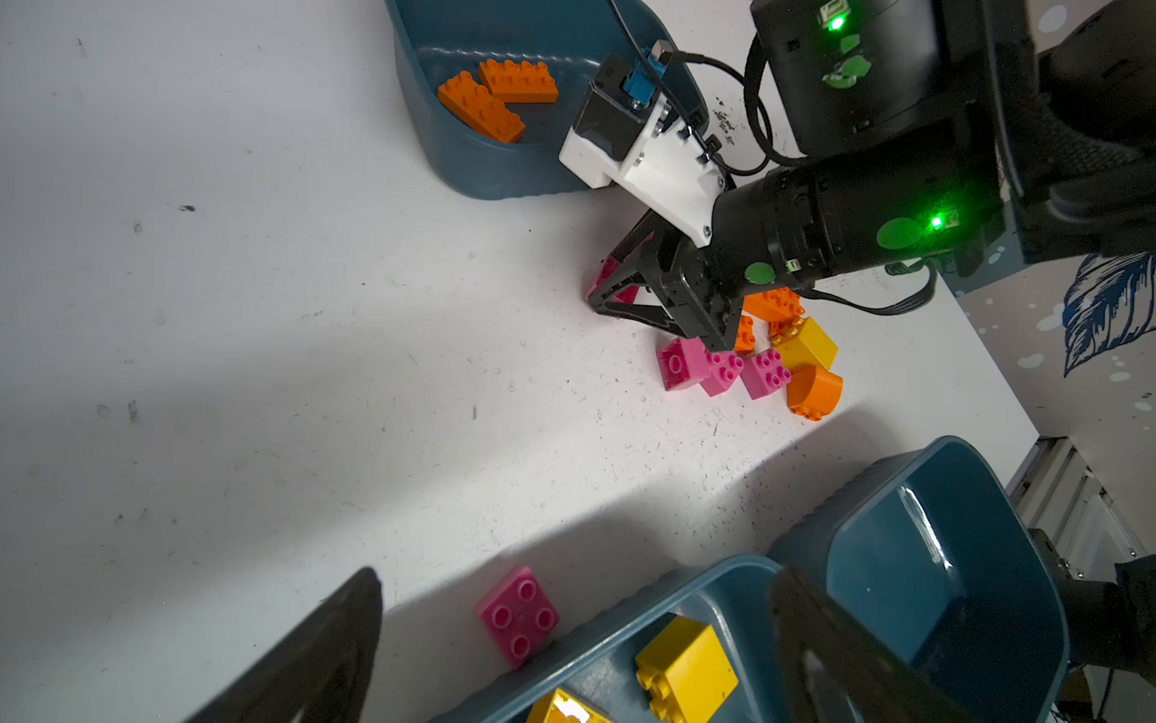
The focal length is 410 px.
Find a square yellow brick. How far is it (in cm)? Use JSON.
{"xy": [688, 679], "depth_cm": 21.7}
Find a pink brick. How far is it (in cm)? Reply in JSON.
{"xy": [684, 365], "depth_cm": 30.2}
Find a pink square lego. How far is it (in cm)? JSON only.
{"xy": [515, 611], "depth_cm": 20.8}
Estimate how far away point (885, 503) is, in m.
0.368
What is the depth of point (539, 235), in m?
0.317
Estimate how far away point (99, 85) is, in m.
0.232
